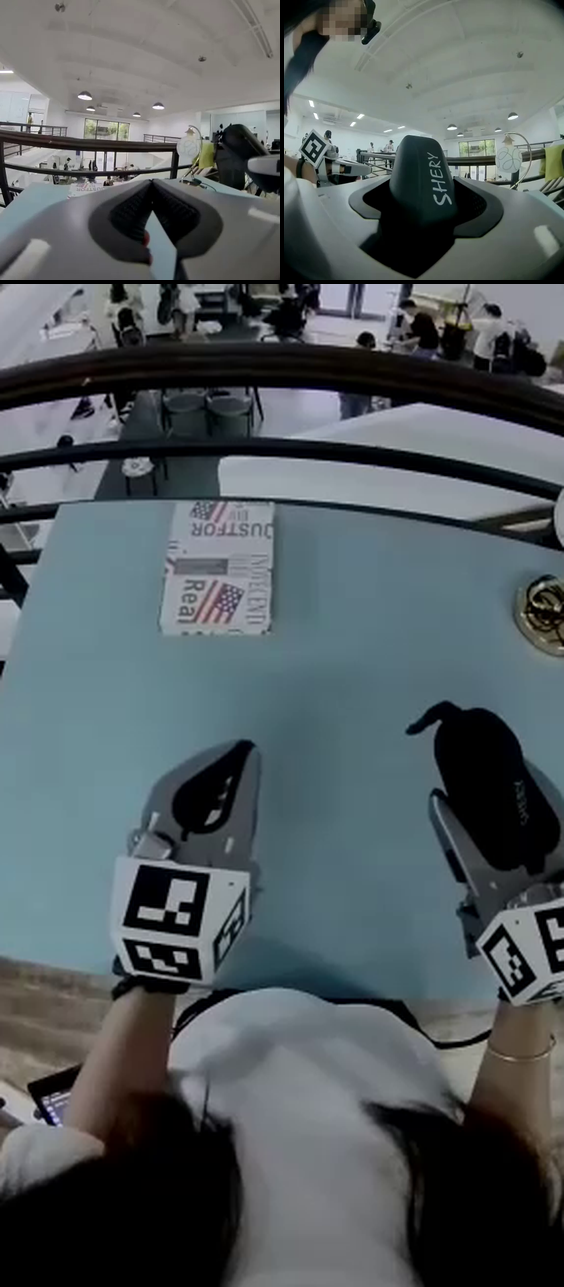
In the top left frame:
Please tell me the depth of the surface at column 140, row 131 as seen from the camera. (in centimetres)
Close to 669.8 cm.
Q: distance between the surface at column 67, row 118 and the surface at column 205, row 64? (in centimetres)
approx 701.7 cm
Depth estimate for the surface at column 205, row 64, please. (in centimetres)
Close to 280.9 cm.
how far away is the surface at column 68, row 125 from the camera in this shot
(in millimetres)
Somewhere near 5534 mm.
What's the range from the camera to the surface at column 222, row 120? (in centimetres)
The camera is 436.7 cm from the surface at column 222, row 120.
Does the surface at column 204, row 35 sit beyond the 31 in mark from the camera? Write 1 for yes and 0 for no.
1
